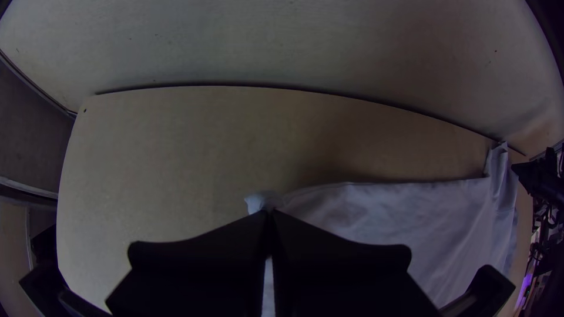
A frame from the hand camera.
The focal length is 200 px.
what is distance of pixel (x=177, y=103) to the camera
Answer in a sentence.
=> The camera is separated from pixel (x=177, y=103) by 8.8 inches.
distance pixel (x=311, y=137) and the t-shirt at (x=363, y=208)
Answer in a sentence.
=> The real-world distance between pixel (x=311, y=137) and the t-shirt at (x=363, y=208) is approximately 3.7 inches.
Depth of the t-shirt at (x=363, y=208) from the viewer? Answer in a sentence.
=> The t-shirt at (x=363, y=208) has a depth from the camera of 7.5 inches.
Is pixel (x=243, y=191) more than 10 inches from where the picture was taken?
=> nope
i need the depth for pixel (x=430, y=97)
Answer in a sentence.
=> The distance from the camera to pixel (x=430, y=97) is 8.2 inches.
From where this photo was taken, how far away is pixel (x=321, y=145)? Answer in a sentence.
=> Pixel (x=321, y=145) lies at roughly 8.2 inches from the camera.
